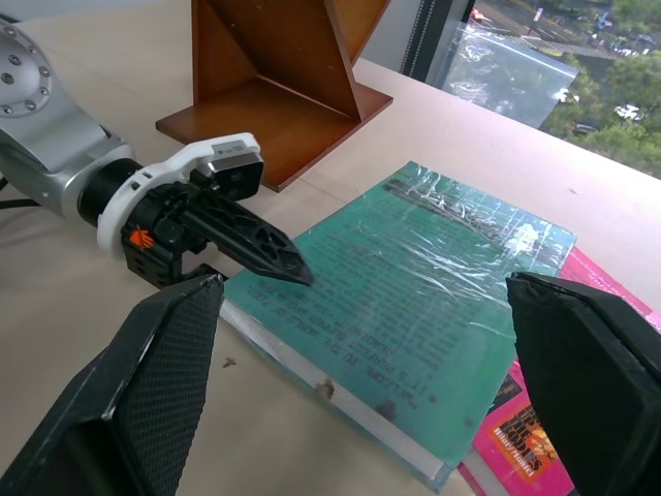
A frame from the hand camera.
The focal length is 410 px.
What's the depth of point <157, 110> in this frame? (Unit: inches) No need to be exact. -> 18 in
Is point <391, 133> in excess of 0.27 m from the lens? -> yes
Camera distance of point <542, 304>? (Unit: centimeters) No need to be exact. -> 8 cm
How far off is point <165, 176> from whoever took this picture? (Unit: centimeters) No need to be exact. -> 25 cm
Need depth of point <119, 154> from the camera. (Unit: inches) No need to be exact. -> 10 in
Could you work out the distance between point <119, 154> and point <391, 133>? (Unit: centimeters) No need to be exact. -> 35 cm
